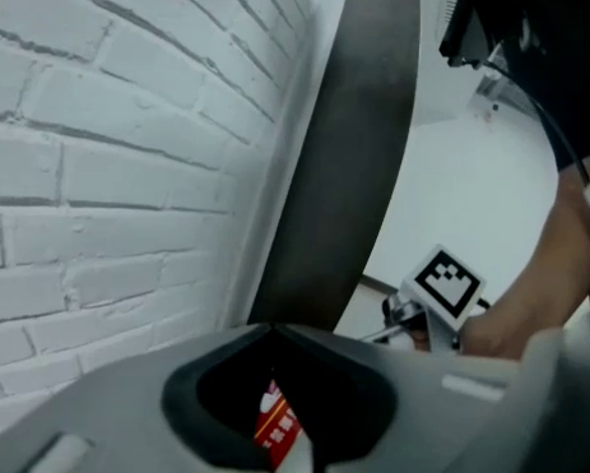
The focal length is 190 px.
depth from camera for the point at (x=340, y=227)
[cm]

36.8 cm

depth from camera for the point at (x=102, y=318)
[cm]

15.1 cm

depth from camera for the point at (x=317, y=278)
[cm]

38.4 cm

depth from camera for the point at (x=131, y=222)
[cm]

16.3 cm

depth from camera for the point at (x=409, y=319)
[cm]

14.2 cm

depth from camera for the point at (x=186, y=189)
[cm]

21.9 cm

